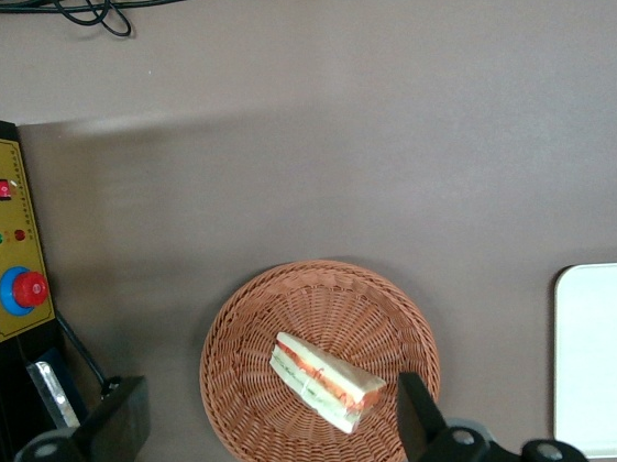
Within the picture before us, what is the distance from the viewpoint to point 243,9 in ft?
1.744

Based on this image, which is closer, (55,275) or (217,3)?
(217,3)

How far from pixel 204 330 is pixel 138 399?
1.476 feet

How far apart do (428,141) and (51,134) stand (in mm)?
482

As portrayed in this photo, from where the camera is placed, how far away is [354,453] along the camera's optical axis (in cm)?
54.3

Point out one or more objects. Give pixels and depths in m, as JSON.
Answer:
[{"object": "basket", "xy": [238, 345], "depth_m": 0.554}, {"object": "tray", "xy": [616, 355], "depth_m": 0.538}, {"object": "sandwich", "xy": [327, 381], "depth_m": 0.460}]

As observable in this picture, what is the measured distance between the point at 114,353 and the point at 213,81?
38.4cm

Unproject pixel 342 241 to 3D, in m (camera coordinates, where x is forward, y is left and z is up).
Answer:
(0.550, -0.044, -0.014)

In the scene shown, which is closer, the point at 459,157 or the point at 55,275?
the point at 459,157

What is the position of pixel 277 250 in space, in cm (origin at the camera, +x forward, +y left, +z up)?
(55.6, 3.9, -2.5)

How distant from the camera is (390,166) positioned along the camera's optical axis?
1.761 feet

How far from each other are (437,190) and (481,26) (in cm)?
20.5

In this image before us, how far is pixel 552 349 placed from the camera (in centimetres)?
54.6

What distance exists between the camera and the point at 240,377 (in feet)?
1.838

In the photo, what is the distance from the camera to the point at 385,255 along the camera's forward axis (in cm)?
54.8

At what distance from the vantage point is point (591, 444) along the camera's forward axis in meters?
0.551

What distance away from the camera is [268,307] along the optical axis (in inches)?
21.74
